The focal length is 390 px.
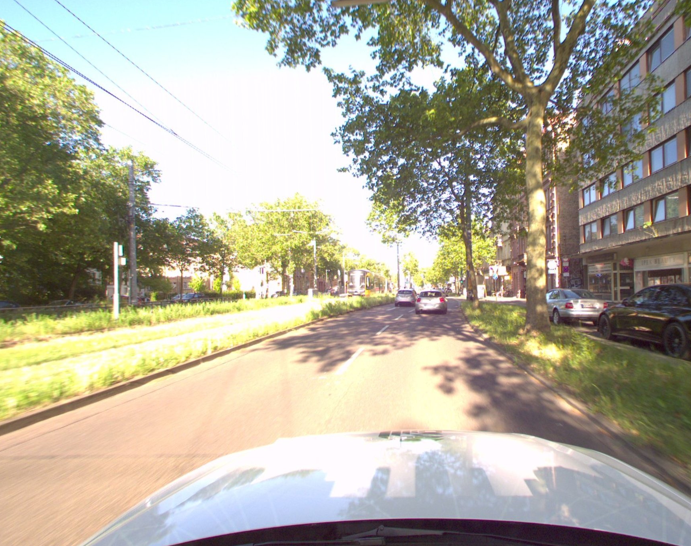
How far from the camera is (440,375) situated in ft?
21.1

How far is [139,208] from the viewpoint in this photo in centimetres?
3777

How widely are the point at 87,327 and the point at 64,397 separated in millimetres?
10865

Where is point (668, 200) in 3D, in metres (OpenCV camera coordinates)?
(16.90, -3.76, 17.95)

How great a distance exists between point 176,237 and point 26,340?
2562cm

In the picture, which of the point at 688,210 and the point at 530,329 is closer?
the point at 530,329

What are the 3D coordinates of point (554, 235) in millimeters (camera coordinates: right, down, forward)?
(19987, -3573, 34369)

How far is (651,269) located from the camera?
63.6 ft

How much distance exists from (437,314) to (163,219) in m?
28.5

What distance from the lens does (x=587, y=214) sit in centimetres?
2714

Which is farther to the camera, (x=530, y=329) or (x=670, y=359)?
(x=530, y=329)

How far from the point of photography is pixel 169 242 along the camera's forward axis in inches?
1437

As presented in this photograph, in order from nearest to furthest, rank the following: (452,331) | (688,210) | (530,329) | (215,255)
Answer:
(530,329) → (452,331) → (688,210) → (215,255)

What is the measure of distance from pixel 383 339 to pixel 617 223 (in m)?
21.1

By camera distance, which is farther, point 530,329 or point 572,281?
point 572,281

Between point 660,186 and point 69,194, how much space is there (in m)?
32.9

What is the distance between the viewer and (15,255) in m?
36.1

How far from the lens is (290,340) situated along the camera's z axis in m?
11.7

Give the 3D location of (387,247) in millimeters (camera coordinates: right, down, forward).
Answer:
(4719, -2631, 40629)

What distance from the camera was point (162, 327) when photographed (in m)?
16.5

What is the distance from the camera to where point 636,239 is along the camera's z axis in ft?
68.0

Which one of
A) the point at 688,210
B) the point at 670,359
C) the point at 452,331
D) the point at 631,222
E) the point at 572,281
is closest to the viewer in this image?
the point at 670,359

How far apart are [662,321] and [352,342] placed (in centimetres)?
741
